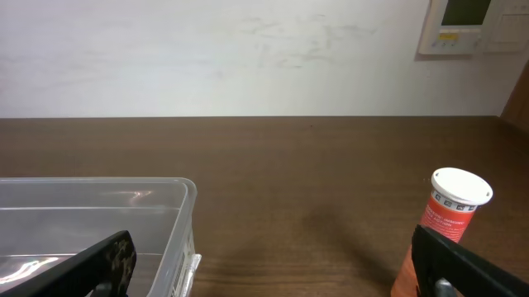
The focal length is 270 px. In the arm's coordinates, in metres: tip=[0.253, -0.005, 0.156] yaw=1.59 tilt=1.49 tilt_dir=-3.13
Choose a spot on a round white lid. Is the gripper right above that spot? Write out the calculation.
Round white lid: pixel (458, 184)
Spot straight below the gripper: below the image
Gap right in the image ≈ 0.129 m
Gap up in the image ≈ 0.076 m
Image right, in the arm's axes = (cos(yaw), sin(yaw)) = (cos(1.59), sin(1.59)) = (-0.019, 1.000)
Image up, in the arm's axes = (-sin(yaw), cos(yaw)) = (-1.000, -0.019)
Move = gap right × image right + gap up × image up = 0.129 × (-0.019, 1.000) + 0.076 × (-1.000, -0.019) = (-0.078, 0.128) m
Goal = tip + move = (0.253, -0.005) + (-0.078, 0.128) = (0.175, 0.123) m
Length of the move = √((-0.078)² + 0.128²) = 0.150 m
Lined up (within 0.02 m)? 0.150 ≥ 0.02, so no
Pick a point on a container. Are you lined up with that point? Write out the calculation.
Container: pixel (61, 213)
Spot straight below the gripper: below the image
Gap right in the image ≈ -0.201 m
Gap up in the image ≈ 0.132 m
Image right, in the arm's axes = (cos(yaw), sin(yaw)) = (cos(1.59), sin(1.59)) = (-0.019, 1.000)
Image up, in the arm's axes = (-sin(yaw), cos(yaw)) = (-1.000, -0.019)
Move = gap right × image right + gap up × image up = -0.201 × (-0.019, 1.000) + 0.132 × (-1.000, -0.019) = (-0.128, -0.204) m
Goal = tip + move = (0.253, -0.005) + (-0.128, -0.204) = (0.125, -0.209) m
Length of the move = √((-0.128)² + (-0.204)²) = 0.241 m
Lined up (within 0.02 m)? 0.241 ≥ 0.02, so no
